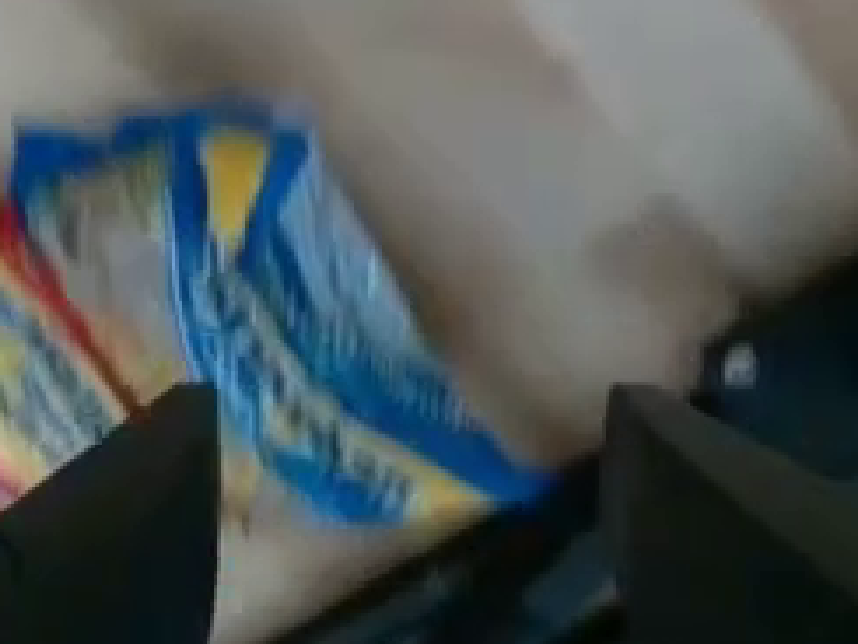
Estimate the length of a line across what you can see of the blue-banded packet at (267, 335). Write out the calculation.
Actual size ≈ 12.6 cm
Edge pixels: (121, 120), (395, 522)
Size in pixels = √((395 - 121)² + (522 - 120)²) = 486 px
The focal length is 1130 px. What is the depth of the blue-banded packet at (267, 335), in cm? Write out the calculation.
Distance = focal length · actual size / size in pixels = 1130 · 12.6 / 486 = 29.3 cm
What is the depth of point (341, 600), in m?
0.381
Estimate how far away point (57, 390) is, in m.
0.322
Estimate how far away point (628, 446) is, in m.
0.097
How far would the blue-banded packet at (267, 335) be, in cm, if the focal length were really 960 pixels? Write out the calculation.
Distance = focal length · actual size / size in pixels = 960 · 12.6 / 486 = 24.9 cm
